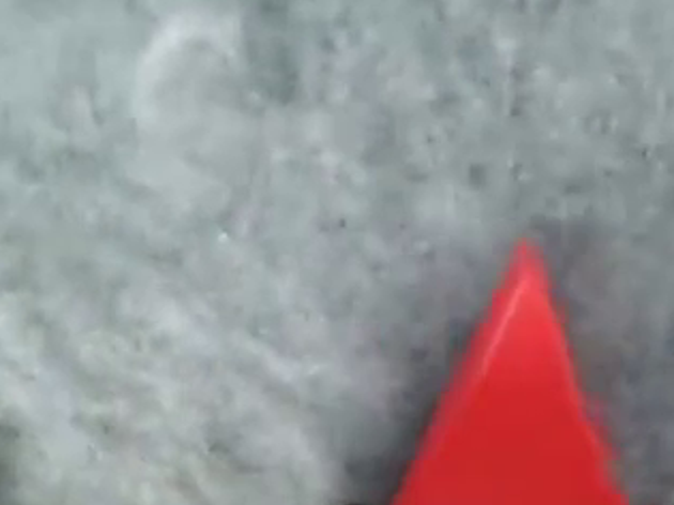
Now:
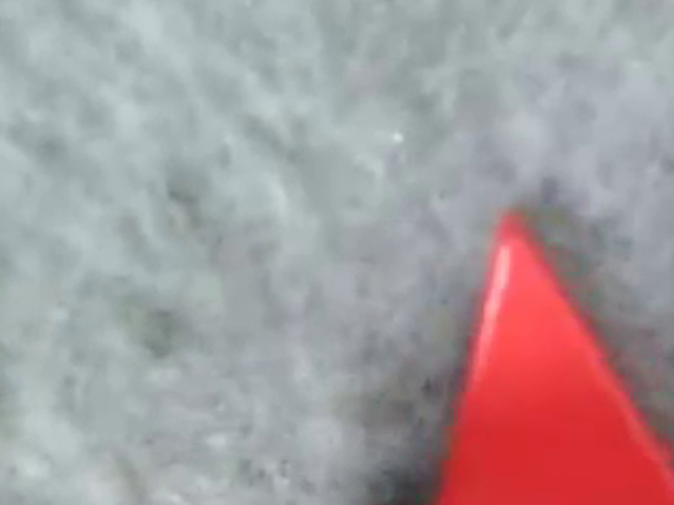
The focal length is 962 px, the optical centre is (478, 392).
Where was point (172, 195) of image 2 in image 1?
[212, 454]
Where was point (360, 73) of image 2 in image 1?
[361, 342]
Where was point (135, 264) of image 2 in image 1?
out of view
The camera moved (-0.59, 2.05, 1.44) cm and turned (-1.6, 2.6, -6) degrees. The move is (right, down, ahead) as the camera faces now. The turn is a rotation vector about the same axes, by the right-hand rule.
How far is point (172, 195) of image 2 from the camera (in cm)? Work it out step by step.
In image 1: (212, 454)
Lens distortion: small
Without the rotation = (212, 454) rotated by (1.6, -2.6, 6) degrees = (161, 397)
Shift in y = 397 - 195 = 202 px
Pixels from centre = 397 - 392 = 5 px
Depth = (focal length * move down - pixels from centre * move ahead) / shift = (962 * 2.05 - 5 * 1.44) / 202 = (1972.1 - 7.2) / 202 = 1964.9 / 202 = 9.7 cm
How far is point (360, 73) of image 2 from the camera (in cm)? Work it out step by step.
In image 1: (361, 342)
Lens distortion: small
Without the rotation = (361, 342) rotated by (1.6, -2.6, 6) degrees = (324, 300)
Shift in y = 300 - 73 = 227 px
Pixels from centre = 300 - 392 = -92 px
Depth = (focal length * move down - pixels from centre * move ahead) / shift = (962 * 2.05 - (-92) * 1.44) / 227 = (1972.1 - (-132.48)) / 227 = 2104.58 / 227 = 9.3 cm
